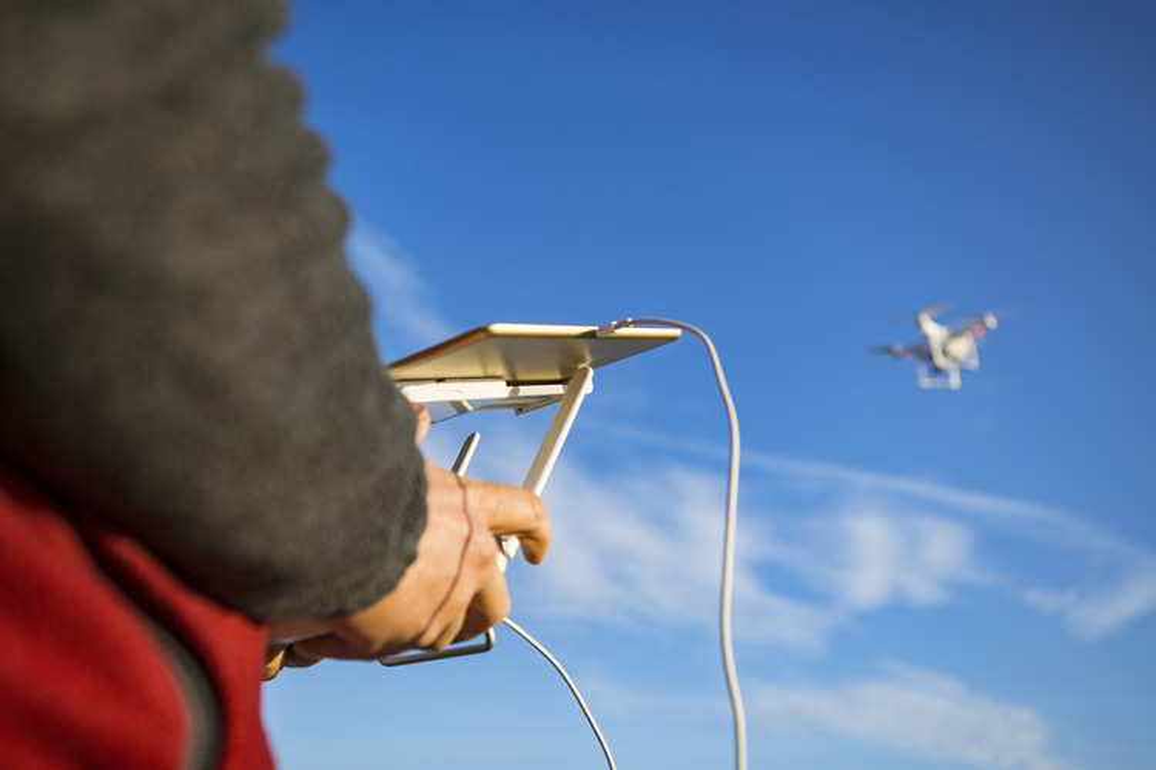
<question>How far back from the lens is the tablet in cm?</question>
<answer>About 80.3 centimeters.</answer>
